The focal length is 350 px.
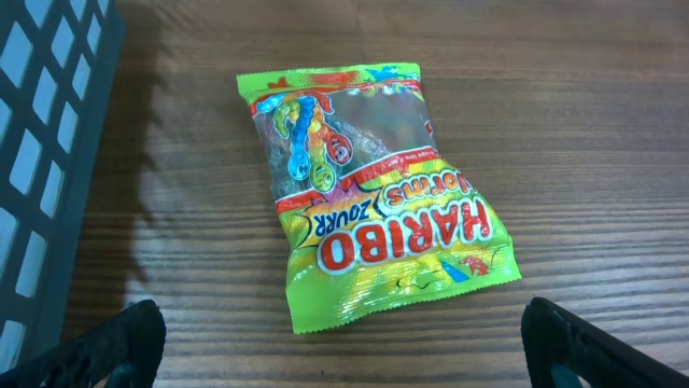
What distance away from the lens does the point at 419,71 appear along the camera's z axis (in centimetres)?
27.6

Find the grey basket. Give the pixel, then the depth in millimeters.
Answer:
(43,163), 169 millimeters

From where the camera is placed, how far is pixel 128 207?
0.215m

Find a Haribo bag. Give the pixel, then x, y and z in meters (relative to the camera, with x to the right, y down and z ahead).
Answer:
(371, 194), at (0.015, 0.000, 0.202)

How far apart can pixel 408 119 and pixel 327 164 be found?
0.063 m

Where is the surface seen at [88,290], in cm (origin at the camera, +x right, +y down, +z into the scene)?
(-14.1, 5.3, 19.0)

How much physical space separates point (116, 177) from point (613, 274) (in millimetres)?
332

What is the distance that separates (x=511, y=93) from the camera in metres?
0.301

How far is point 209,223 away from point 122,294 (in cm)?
5.9

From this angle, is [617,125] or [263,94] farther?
[617,125]

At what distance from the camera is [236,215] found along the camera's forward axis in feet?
0.724

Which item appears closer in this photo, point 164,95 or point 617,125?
point 164,95

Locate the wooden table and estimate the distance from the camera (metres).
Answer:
[603, 163], 0.276 metres

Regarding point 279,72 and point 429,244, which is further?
point 279,72

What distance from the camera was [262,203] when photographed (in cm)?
22.7

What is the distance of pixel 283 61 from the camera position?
288 mm

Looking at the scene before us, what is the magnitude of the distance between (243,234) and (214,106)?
0.106m

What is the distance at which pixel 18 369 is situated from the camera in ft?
0.201

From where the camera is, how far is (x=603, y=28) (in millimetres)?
363

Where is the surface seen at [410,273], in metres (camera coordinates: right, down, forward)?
(0.037, 0.044, 0.197)
